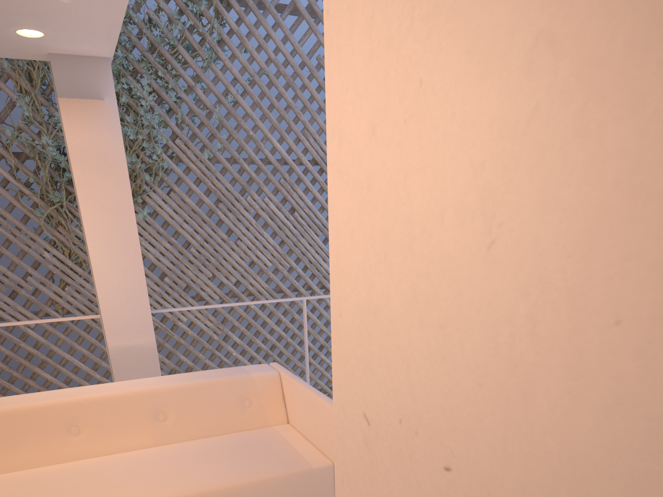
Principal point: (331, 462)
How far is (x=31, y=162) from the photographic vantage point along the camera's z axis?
380cm

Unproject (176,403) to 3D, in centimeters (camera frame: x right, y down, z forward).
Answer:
(-43, -16, 147)

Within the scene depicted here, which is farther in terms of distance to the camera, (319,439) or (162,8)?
(162,8)

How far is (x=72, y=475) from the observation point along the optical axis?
4.19 feet

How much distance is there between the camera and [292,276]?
4.88 metres

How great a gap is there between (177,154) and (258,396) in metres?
2.20

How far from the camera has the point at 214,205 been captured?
319 cm

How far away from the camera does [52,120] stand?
2.61m

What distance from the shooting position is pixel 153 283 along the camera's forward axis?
317 cm

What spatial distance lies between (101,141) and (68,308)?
5.59 ft

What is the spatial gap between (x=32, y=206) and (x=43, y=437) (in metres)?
2.10

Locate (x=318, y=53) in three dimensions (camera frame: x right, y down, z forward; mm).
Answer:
(-102, -3299, 4292)

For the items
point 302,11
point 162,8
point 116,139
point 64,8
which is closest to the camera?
point 64,8

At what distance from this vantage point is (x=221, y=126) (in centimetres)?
311

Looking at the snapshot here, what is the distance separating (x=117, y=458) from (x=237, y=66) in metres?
4.09

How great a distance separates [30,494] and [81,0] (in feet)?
3.33

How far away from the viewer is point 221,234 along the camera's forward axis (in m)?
3.26

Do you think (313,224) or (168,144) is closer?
(168,144)

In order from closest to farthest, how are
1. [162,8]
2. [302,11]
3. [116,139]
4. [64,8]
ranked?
1. [64,8]
2. [116,139]
3. [162,8]
4. [302,11]

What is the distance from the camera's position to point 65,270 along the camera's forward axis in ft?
9.55

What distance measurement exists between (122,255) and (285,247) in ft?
11.1

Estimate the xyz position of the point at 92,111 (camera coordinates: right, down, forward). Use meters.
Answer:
(-0.66, -0.96, 1.46)

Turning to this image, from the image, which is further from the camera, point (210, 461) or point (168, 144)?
point (168, 144)
